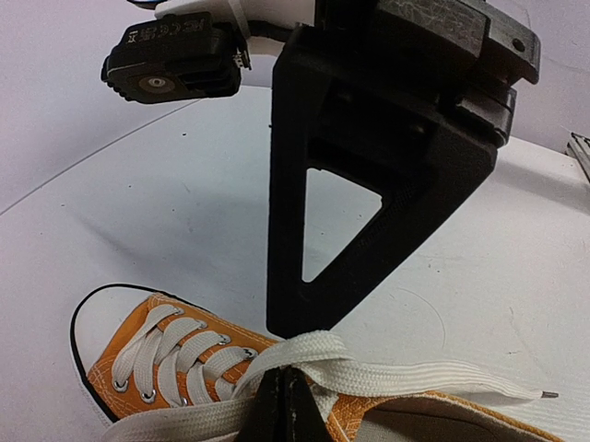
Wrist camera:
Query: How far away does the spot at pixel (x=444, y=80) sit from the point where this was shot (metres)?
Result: 0.066 m
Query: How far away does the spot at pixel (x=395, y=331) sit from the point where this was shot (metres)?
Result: 0.179 m
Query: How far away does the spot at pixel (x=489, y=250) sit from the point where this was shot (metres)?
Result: 0.225 m
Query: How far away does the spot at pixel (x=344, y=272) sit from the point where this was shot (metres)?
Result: 0.087 m
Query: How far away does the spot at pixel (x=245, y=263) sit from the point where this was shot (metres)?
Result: 0.233 m
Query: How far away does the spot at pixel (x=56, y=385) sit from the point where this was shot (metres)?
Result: 0.146 m
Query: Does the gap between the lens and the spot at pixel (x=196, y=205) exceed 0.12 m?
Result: Yep
